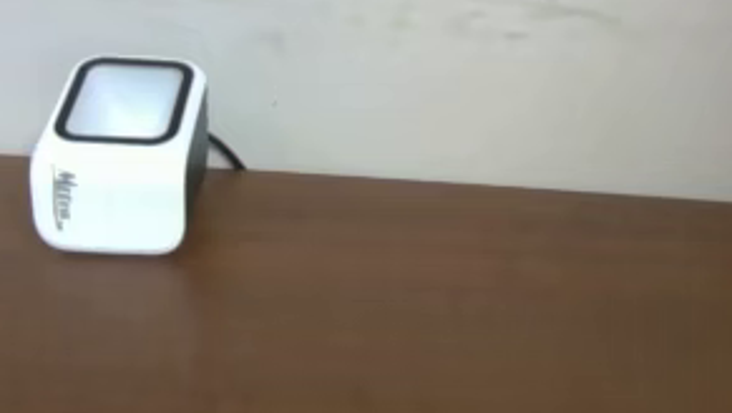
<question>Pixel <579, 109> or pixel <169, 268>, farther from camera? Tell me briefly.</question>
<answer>The farther one is pixel <579, 109>.</answer>
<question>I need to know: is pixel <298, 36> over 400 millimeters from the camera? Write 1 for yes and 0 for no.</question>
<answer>1</answer>
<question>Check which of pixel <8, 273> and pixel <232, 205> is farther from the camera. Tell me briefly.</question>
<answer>Farther: pixel <232, 205></answer>
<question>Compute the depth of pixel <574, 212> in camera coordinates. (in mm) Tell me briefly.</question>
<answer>Estimated at 598 millimeters.</answer>
